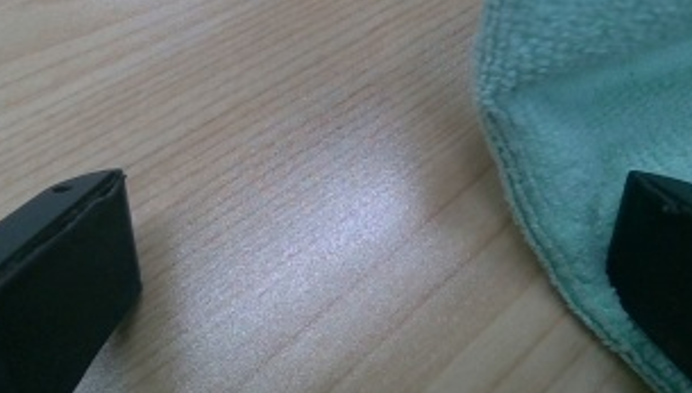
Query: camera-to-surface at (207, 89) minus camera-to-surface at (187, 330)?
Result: around 0.021 meters
